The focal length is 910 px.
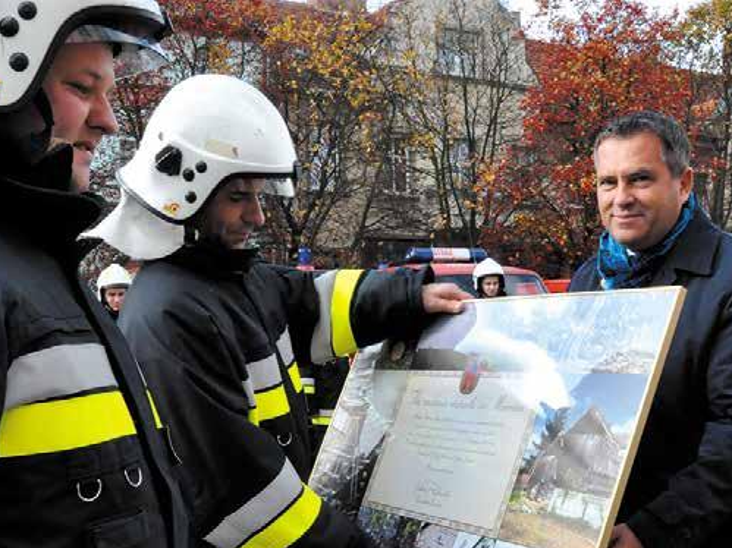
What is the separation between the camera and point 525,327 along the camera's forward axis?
2648mm

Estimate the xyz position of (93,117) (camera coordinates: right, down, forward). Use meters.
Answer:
(-0.55, -0.32, 1.79)

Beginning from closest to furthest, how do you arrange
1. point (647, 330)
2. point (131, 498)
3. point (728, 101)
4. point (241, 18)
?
point (131, 498) < point (647, 330) < point (241, 18) < point (728, 101)

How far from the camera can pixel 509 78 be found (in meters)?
29.3

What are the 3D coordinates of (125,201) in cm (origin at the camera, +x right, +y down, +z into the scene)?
(-84, -26, 313)

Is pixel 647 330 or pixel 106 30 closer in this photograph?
pixel 106 30

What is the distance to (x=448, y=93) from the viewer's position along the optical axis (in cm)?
2756

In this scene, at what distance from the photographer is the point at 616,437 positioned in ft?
7.25

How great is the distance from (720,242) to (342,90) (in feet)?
65.7

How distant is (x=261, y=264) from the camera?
11.0 ft

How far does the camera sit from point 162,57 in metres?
2.17

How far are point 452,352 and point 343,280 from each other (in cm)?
61

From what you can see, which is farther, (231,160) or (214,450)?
(231,160)

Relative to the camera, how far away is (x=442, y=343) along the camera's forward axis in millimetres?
2929

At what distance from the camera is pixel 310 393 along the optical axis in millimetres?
9895

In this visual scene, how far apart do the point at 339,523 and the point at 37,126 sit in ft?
4.95

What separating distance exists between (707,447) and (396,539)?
90cm

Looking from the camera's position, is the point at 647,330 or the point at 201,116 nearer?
the point at 647,330

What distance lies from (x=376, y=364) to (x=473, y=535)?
85cm

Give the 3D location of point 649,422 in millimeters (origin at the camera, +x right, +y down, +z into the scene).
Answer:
(811, 429, 2685)

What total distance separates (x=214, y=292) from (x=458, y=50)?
26324 mm

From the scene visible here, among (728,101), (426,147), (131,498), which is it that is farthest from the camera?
(728,101)

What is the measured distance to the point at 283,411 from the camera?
2.81 meters
